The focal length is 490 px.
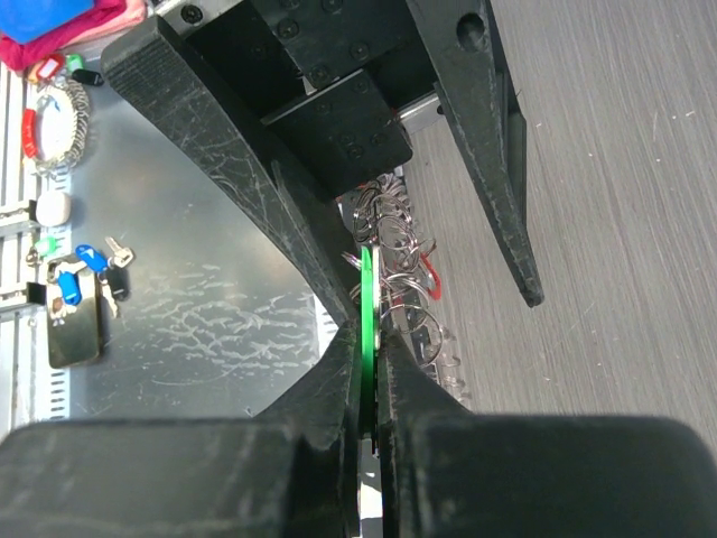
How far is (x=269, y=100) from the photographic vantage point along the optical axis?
0.164 m

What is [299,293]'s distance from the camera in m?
0.588

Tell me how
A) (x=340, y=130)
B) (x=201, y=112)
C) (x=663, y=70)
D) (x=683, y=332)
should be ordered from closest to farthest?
(x=201, y=112), (x=340, y=130), (x=683, y=332), (x=663, y=70)

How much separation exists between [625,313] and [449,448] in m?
0.549

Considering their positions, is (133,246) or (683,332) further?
(133,246)

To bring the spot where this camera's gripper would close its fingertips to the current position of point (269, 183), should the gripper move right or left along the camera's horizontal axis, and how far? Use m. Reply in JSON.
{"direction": "left", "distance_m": 0.031}

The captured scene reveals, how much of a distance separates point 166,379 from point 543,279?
465 millimetres

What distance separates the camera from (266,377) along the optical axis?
575 millimetres

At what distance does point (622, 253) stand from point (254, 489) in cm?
57.0

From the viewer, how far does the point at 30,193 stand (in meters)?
0.717

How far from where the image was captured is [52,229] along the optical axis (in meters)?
0.689

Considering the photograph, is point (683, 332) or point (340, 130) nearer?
point (340, 130)

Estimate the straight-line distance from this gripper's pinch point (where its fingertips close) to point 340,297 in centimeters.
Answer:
1.5

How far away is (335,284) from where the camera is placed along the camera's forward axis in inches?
6.00

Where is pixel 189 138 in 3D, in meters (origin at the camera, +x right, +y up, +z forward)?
(-0.048, 0.037, 0.141)

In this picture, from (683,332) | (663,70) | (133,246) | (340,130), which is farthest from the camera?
(133,246)

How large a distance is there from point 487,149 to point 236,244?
20.58 inches

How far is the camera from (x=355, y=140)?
17.9cm

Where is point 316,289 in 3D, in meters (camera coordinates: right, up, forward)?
(-0.013, -0.007, 0.155)

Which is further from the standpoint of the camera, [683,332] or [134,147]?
[134,147]

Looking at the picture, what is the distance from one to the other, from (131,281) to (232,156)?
0.565 m

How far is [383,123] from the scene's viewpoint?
175mm

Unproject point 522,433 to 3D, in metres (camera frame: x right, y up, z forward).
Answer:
(0.011, -0.011, 0.033)

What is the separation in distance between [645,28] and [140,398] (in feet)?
2.500

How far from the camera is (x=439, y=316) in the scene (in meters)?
0.549

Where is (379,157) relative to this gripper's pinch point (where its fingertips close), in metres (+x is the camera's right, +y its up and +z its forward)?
(0.004, 0.063, 0.038)

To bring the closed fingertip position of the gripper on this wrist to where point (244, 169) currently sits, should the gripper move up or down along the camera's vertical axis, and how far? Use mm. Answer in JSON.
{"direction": "up", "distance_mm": 49}
